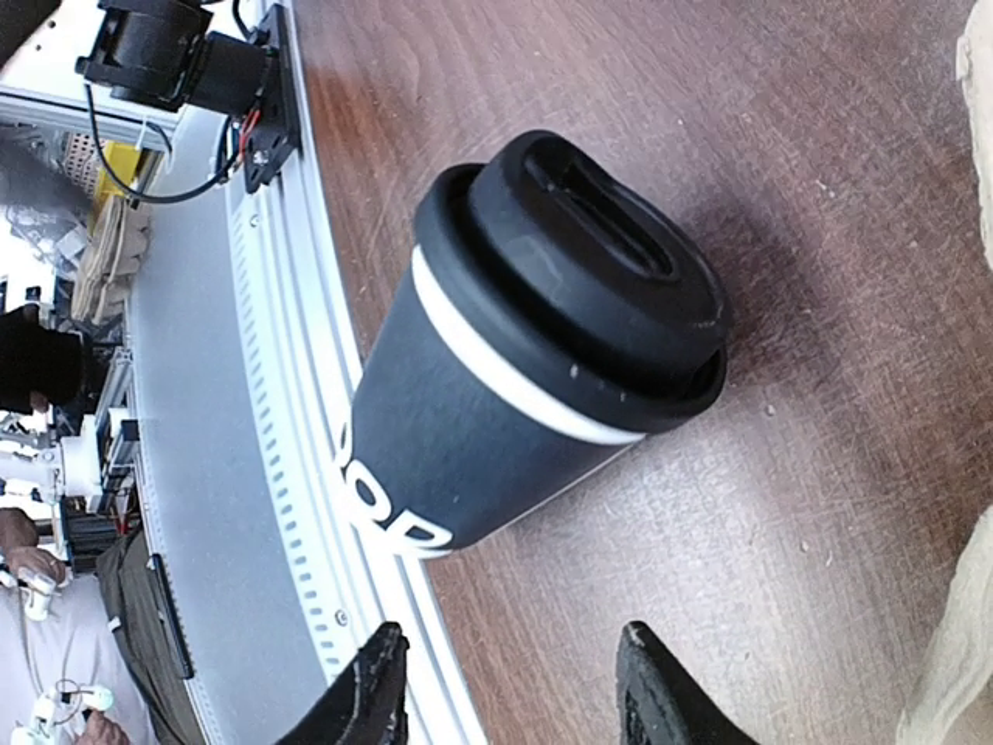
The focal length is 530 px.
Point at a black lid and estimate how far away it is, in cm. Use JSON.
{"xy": [563, 267], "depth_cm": 9.6}
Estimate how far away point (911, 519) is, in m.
0.113
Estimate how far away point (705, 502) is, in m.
0.154
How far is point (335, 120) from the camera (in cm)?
29.7
